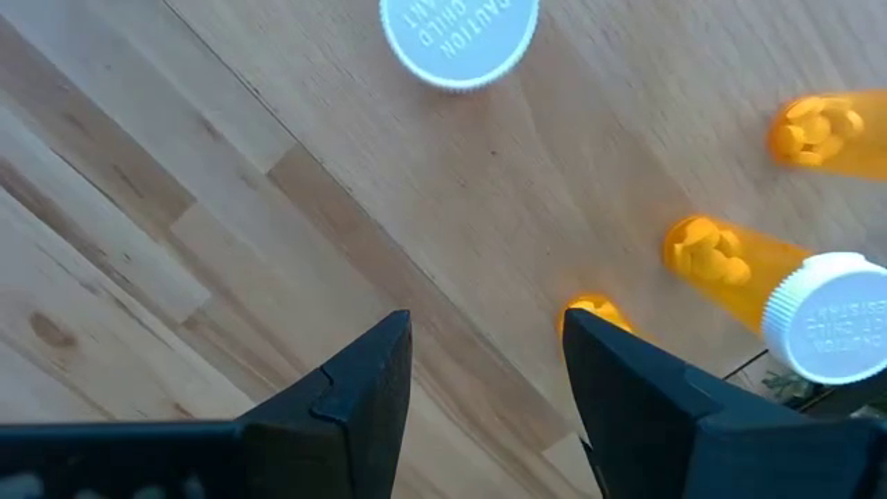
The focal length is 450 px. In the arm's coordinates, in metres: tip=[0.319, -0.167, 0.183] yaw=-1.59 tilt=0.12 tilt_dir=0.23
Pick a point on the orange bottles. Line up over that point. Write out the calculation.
Orange bottles: at (721, 257)
Spot straight below the gripper: (487, 273)
Error right in the picture ≈ 0.072 m
Error up in the picture ≈ 0.009 m
Picture right, in the arm's axes = (cos(yaw), sin(yaw)) = (cos(-1.59), sin(-1.59)) = (-0.019, -1.000)
Picture up, in the arm's axes = (-sin(yaw), cos(yaw)) = (1.000, -0.019)
Move = error right × picture right + error up × picture up = 0.072 × (-0.019, -1.000) + 0.009 × (1.000, -0.019) = (0.008, -0.072) m
New position = tip + move = (0.319, -0.167) + (0.008, -0.072) = (0.327, -0.239) m
Length of the move = √(0.008² + (-0.072)²) = 0.072 m
Lined up before the move (within 0.02 m)? 0.072 ≥ 0.02, so no
